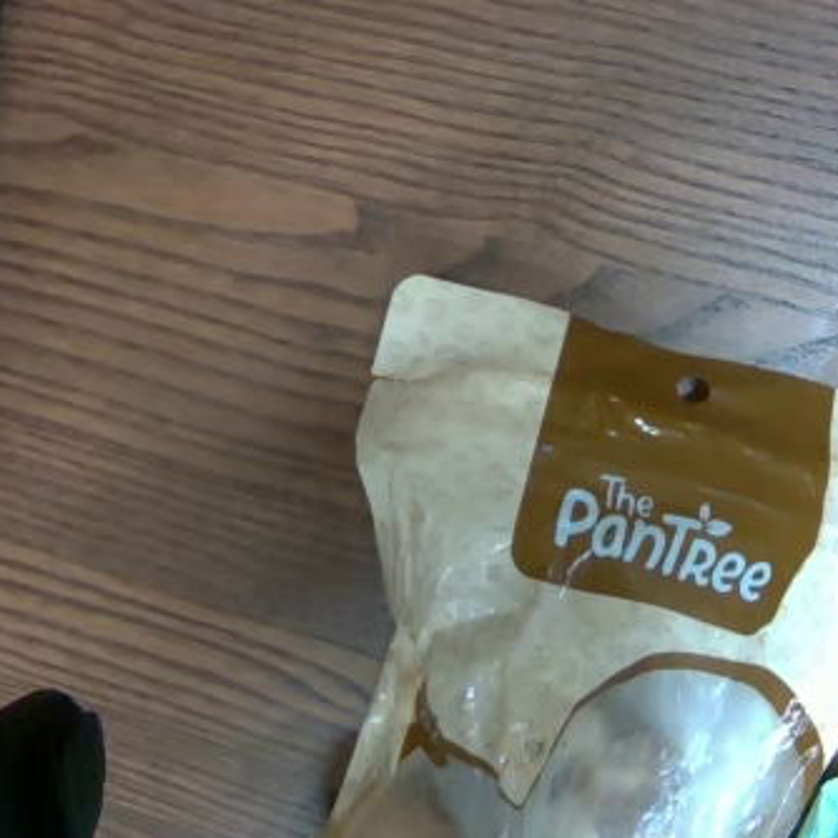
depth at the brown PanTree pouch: 7.2 inches
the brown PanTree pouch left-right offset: 1.8 inches right
